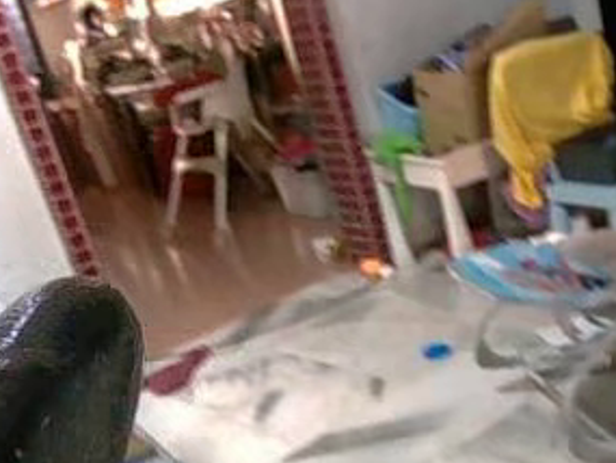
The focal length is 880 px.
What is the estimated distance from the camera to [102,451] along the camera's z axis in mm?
86

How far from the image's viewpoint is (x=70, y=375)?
0.079 m

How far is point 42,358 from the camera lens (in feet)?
0.262

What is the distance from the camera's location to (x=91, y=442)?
8.3 cm

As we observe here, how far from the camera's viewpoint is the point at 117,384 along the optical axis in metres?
0.091

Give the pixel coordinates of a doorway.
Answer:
(126, 65)

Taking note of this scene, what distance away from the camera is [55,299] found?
3.66 inches

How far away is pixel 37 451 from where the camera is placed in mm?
71
